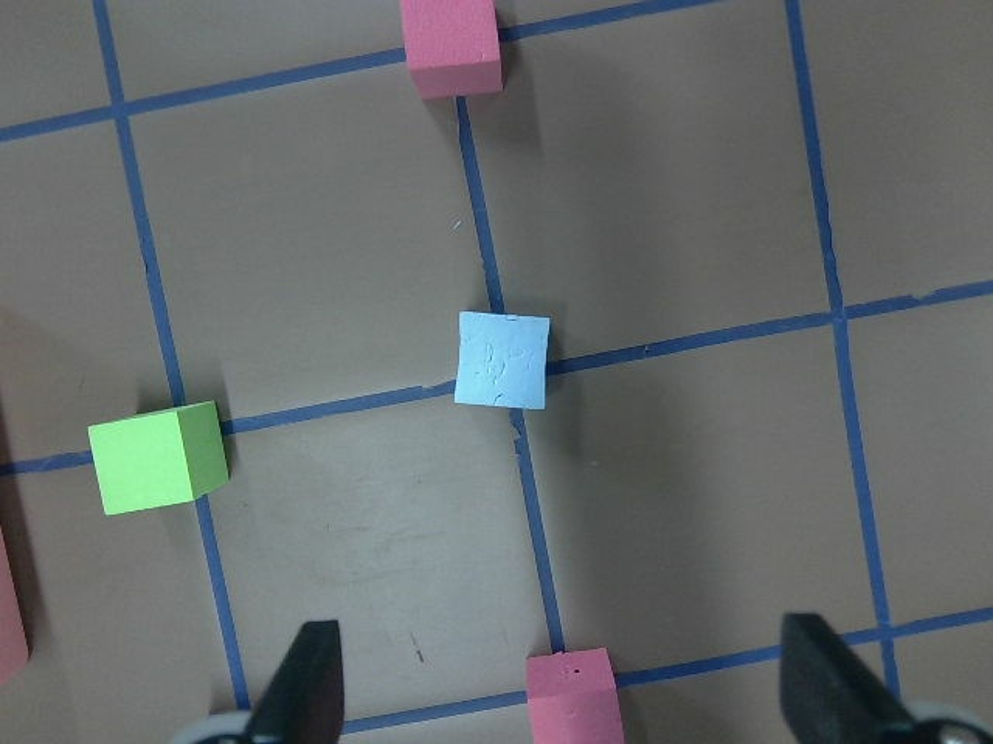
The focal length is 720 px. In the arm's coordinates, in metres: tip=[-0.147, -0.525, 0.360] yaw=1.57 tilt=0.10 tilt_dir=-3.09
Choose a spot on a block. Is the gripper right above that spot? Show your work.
Block: pixel (160, 458)
Spot straight below the gripper: (525, 445)
Offset right in the image ≈ -0.240 m
Offset up in the image ≈ 0.003 m
Image right, in the arm's axes = (cos(yaw), sin(yaw)) = (cos(1.57), sin(1.57)) = (0.001, 1.000)
Image up, in the arm's axes = (-sin(yaw), cos(yaw)) = (-1.000, 0.001)
Move = offset right × image right + offset up × image up = -0.240 × (0.001, 1.000) + 0.003 × (-1.000, 0.001) = (-0.003, -0.240) m
Goal = tip + move = (-0.147, -0.525) + (-0.003, -0.240) = (-0.150, -0.765) m
Length of the move = √((-0.003)² + (-0.240)²) = 0.240 m
Lined up (within 0.02 m)? 0.240 ≥ 0.02, so no
